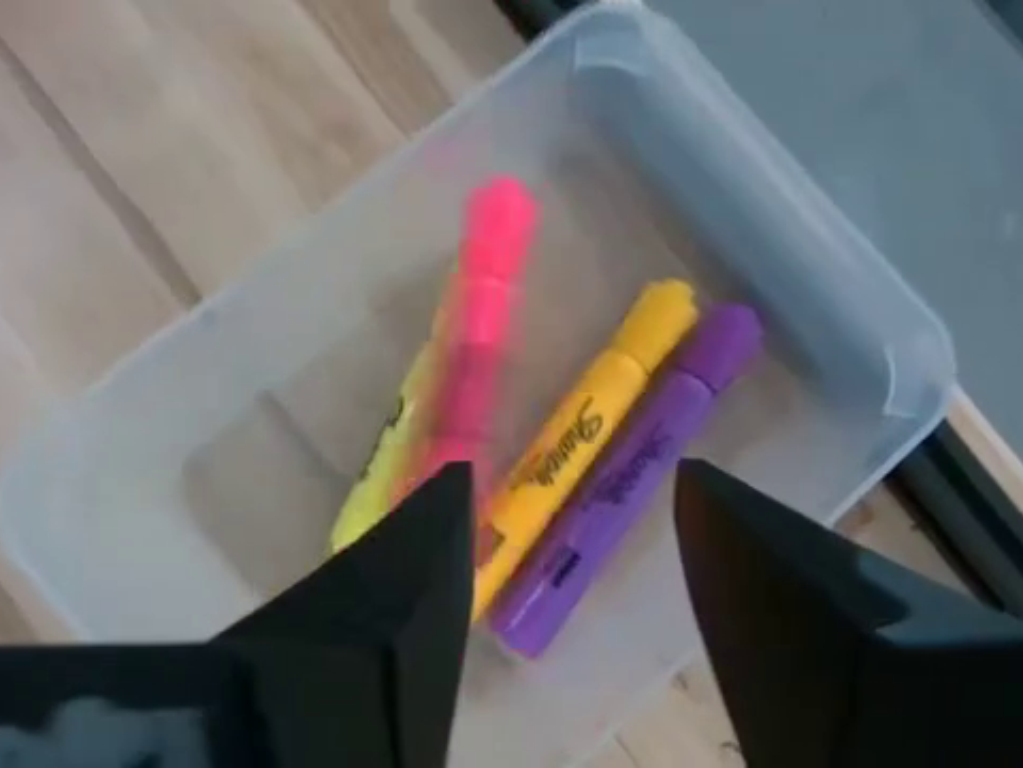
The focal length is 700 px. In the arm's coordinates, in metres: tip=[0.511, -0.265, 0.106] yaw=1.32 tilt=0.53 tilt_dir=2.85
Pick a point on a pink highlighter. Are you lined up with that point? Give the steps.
Pink highlighter: at (465, 350)
Spot straight below the gripper: (553, 504)
Error right in the image ≈ -0.025 m
Error up in the image ≈ 0.043 m
Image right, in the arm's axes = (cos(yaw), sin(yaw)) = (cos(1.32), sin(1.32)) = (0.248, 0.969)
Image up, in the arm's axes = (-sin(yaw), cos(yaw)) = (-0.969, 0.248)
Move = error right × image right + error up × image up = -0.025 × (0.248, 0.969) + 0.043 × (-0.969, 0.248) = (-0.048, -0.014) m
Target = tip + move = (0.511, -0.265) + (-0.048, -0.014) = (0.463, -0.279) m
Length of the move = √((-0.048)² + (-0.014)²) = 0.050 m
Lined up (within 0.02 m)? 0.050 ≥ 0.02, so no
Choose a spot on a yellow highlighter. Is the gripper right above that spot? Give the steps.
Yellow highlighter: at (578, 427)
Spot straight below the gripper: (553, 504)
Error right in the image ≈ 0.007 m
Error up in the image ≈ 0.021 m
Image right, in the arm's axes = (cos(yaw), sin(yaw)) = (cos(1.32), sin(1.32)) = (0.248, 0.969)
Image up, in the arm's axes = (-sin(yaw), cos(yaw)) = (-0.969, 0.248)
Move = error right × image right + error up × image up = 0.007 × (0.248, 0.969) + 0.021 × (-0.969, 0.248) = (-0.019, 0.012) m
Target = tip + move = (0.511, -0.265) + (-0.019, 0.012) = (0.492, -0.253) m
Length of the move = √((-0.019)² + 0.012²) = 0.022 m
Lined up (within 0.02 m)? 0.022 ≥ 0.02, so no
